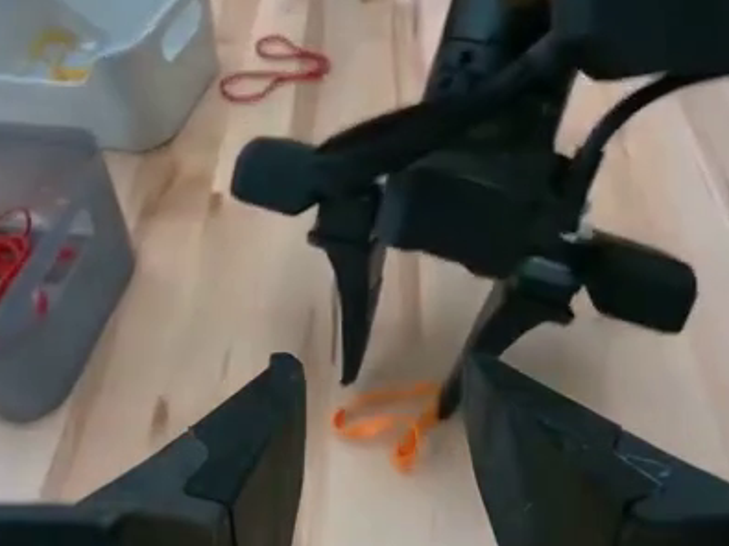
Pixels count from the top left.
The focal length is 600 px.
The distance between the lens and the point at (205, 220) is 37 centimetres.
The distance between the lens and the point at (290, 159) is 24 centimetres.
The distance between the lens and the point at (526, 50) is 22 centimetres.
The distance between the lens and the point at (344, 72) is 46 centimetres.
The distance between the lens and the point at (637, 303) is 23 centimetres.
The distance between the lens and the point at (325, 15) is 51 centimetres.
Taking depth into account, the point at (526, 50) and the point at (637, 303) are 10 centimetres apart.
